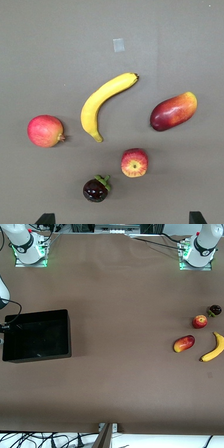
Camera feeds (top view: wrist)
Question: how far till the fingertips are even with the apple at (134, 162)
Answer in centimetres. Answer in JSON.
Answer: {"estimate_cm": 35.7}

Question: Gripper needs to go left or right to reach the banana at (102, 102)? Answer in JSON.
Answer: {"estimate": "left"}

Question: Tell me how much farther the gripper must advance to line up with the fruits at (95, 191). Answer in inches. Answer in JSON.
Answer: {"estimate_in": 14.6}

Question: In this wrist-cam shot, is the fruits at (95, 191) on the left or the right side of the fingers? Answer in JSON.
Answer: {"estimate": "left"}

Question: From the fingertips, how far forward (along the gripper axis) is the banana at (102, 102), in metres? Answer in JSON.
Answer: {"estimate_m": 0.376}

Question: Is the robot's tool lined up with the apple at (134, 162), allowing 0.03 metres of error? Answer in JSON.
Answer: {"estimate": false}

